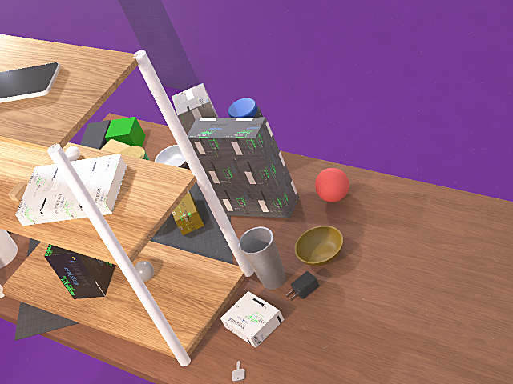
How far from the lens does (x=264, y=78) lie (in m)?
3.675

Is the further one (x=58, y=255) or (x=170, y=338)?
(x=58, y=255)

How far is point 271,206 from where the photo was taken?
2.035 meters

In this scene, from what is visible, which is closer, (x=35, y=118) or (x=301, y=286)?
(x=35, y=118)

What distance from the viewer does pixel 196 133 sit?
6.460ft

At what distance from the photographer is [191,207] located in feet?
6.867

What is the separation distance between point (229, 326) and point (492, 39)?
6.247 feet

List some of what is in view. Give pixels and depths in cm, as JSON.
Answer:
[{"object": "box", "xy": [244, 166], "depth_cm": 197.4}, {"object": "block", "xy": [126, 131], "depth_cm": 232.6}]

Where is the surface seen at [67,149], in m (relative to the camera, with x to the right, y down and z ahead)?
(-0.349, -0.079, 1.925)

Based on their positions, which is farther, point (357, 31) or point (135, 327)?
point (357, 31)

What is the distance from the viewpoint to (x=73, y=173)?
5.080ft

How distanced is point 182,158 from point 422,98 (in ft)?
4.154

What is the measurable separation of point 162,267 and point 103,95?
55.1 cm

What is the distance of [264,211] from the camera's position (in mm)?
2056

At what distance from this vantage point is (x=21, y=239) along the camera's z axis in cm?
227.3

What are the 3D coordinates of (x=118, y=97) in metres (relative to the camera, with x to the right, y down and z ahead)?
(-0.516, -0.355, 3.890)

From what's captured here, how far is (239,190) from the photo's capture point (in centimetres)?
203.4

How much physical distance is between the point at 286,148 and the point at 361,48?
51.2cm
